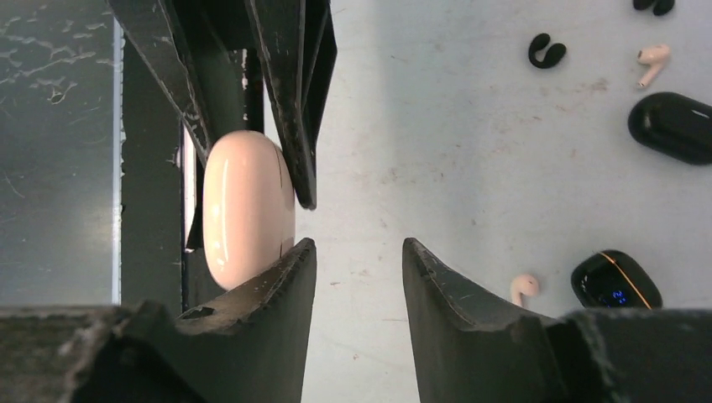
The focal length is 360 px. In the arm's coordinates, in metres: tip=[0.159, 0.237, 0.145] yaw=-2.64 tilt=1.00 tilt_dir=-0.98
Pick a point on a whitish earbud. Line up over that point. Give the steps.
Whitish earbud: pixel (653, 56)
Going straight down, the gripper lands at: (384, 244)
Error right in the image ≈ 0.199 m
Error up in the image ≈ 0.134 m
Image right, in the arm's axes = (cos(yaw), sin(yaw)) = (cos(-2.64), sin(-2.64)) = (-0.877, -0.481)
Image up, in the arm's axes = (-sin(yaw), cos(yaw)) = (0.481, -0.877)
Move = error right × image right + error up × image up = 0.199 × (-0.877, -0.481) + 0.134 × (0.481, -0.877) = (-0.110, -0.213) m
New position = tip + move = (0.159, 0.237) + (-0.110, -0.213) = (0.049, 0.024) m
Distance to move = √((-0.110)² + (-0.213)²) = 0.240 m
Already lined up (within 0.02 m)? 0.240 ≥ 0.02, so no
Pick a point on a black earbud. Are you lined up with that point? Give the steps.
Black earbud: pixel (557, 50)
Going straight down, the gripper lands at: (384, 244)
Error right in the image ≈ 0.132 m
Error up in the image ≈ 0.142 m
Image right, in the arm's axes = (cos(yaw), sin(yaw)) = (cos(-2.64), sin(-2.64)) = (-0.877, -0.481)
Image up, in the arm's axes = (-sin(yaw), cos(yaw)) = (0.481, -0.877)
Move = error right × image right + error up × image up = 0.132 × (-0.877, -0.481) + 0.142 × (0.481, -0.877) = (-0.047, -0.188) m
New position = tip + move = (0.159, 0.237) + (-0.047, -0.188) = (0.112, 0.049) m
Distance to move = √((-0.047)² + (-0.188)²) = 0.194 m
Lined up (within 0.02 m)? 0.194 ≥ 0.02, so no
